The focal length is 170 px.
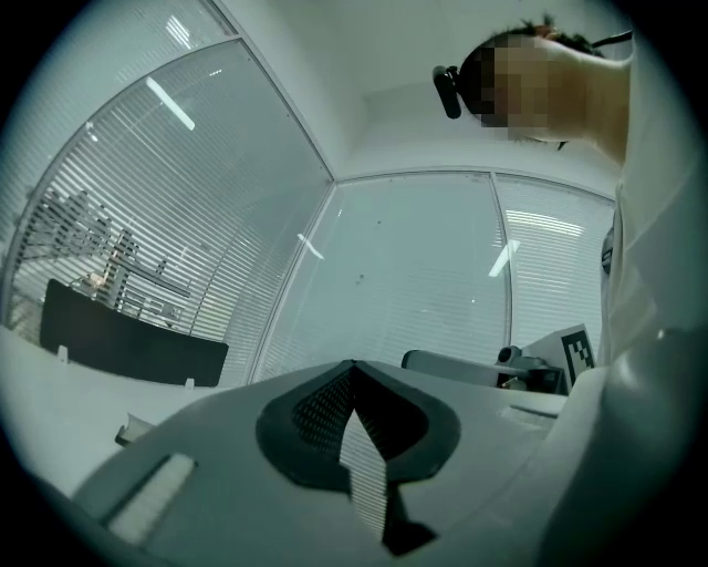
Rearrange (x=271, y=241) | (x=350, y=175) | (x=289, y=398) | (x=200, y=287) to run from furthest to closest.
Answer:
1. (x=350, y=175)
2. (x=271, y=241)
3. (x=200, y=287)
4. (x=289, y=398)

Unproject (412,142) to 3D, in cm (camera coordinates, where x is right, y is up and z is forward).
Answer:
(52.9, 126.6, 122.1)

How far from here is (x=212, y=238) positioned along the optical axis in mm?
599

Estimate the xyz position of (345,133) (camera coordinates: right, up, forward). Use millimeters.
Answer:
(-81, 1441, 1318)

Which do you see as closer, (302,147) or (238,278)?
(238,278)

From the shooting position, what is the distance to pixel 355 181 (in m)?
1.21

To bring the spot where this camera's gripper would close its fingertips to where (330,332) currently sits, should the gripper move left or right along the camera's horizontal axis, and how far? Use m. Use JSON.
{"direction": "left", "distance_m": 0.124}

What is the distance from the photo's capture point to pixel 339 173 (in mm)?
1326

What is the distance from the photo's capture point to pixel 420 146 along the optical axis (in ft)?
3.76

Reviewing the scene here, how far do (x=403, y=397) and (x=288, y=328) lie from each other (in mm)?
944

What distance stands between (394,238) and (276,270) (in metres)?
0.69

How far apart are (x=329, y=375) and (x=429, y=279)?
71.6 cm

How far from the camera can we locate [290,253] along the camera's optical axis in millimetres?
1004

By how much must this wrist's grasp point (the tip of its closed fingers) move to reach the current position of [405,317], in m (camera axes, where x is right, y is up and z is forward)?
(0.211, -0.102, 0.577)

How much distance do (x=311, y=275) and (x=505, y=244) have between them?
1.03 m

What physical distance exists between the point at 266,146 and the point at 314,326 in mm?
1025

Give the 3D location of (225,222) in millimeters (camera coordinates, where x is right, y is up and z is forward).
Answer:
(-593, 271, 635)

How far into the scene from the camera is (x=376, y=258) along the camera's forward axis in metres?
0.86

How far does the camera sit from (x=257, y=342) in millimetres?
842

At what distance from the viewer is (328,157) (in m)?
1.12

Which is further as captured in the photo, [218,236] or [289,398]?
[218,236]

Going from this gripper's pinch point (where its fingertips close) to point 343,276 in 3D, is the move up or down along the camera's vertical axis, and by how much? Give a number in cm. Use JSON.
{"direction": "up", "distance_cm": 7.8}

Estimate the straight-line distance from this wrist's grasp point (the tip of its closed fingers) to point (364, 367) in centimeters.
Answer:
1.7

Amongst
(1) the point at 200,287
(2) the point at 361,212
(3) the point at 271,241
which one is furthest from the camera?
(2) the point at 361,212

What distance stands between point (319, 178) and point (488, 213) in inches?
44.37

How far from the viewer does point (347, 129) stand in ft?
4.39

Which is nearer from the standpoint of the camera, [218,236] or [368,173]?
[218,236]
